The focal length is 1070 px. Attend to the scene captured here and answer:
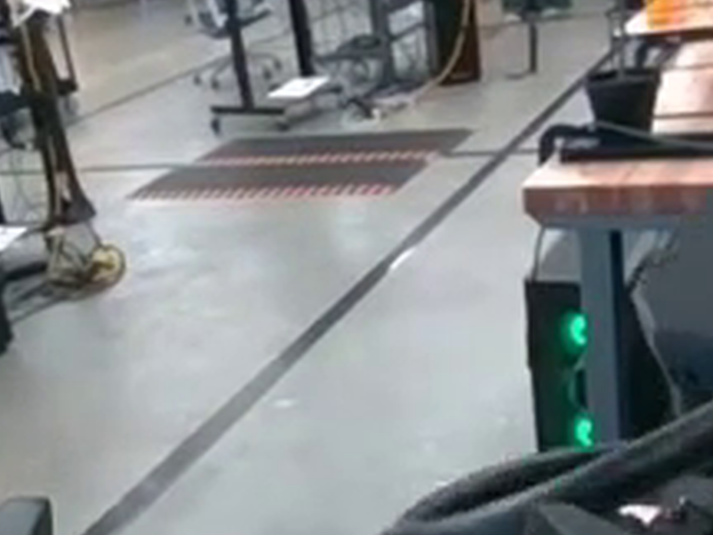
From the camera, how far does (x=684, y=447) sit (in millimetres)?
234

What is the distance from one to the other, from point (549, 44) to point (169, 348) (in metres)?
3.69

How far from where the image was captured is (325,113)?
5863 millimetres

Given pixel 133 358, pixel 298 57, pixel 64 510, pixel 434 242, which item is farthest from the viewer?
pixel 298 57

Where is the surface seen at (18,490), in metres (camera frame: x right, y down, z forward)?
(-0.875, 0.574, 2.647)

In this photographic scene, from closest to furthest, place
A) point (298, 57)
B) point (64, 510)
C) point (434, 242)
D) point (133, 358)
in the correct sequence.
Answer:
point (64, 510)
point (133, 358)
point (434, 242)
point (298, 57)

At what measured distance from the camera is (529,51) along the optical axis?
6.04 metres

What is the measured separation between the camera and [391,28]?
574.3 centimetres

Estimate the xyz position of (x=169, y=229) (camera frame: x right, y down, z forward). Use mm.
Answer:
(-801, -159, 4529)

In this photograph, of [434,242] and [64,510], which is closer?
[64,510]

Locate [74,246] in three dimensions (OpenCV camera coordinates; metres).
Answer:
(-1.125, -0.086, 4.175)

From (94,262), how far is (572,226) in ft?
8.79

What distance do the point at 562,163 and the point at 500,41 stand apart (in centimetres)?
468.9

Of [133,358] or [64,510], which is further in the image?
[133,358]

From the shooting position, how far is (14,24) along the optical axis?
13.840 feet

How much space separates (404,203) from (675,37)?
2.48 metres

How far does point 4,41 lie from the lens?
4.25 metres

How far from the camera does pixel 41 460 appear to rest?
2.79 m

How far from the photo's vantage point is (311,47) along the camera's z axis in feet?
19.28

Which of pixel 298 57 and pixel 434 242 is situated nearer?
pixel 434 242

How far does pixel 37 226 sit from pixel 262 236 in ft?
3.12

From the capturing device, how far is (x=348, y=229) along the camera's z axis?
418.4cm

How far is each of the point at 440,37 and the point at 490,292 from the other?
259.1cm
